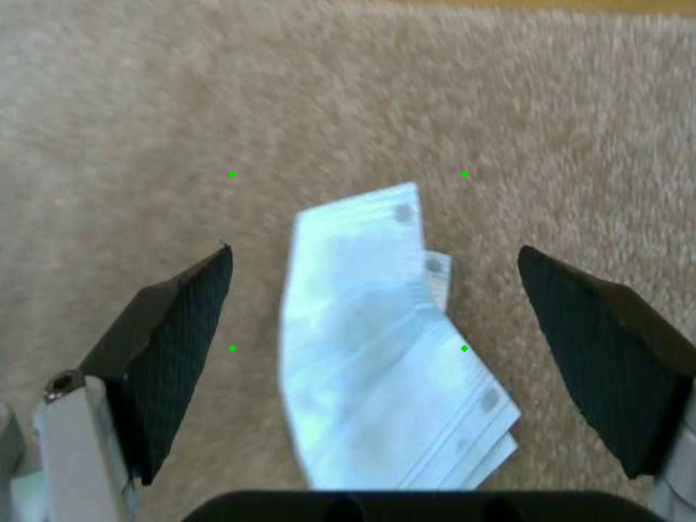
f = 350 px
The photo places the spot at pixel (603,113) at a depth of 21 centimetres.
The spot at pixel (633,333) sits 8 centimetres from the camera.
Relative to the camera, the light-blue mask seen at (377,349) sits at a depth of 18 centimetres.
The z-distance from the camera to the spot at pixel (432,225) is 21 centimetres.
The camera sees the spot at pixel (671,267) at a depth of 18 centimetres.
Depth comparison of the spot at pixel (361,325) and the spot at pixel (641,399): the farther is the spot at pixel (361,325).
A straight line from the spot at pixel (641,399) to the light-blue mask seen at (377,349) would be 12 centimetres long.
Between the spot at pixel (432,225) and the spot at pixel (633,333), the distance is 14 centimetres.
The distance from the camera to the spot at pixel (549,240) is 19 centimetres.
